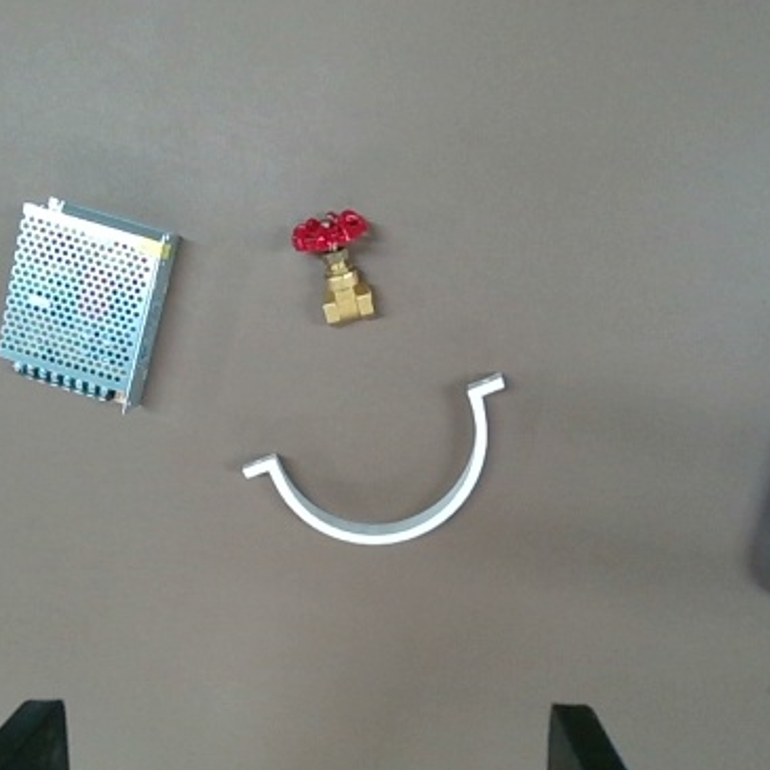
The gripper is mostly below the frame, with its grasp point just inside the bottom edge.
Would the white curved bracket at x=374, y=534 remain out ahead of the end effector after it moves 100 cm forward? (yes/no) No.
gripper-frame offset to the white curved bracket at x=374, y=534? It's 0.021 m to the right, 0.047 m down and 0.441 m forward in the gripper's frame.
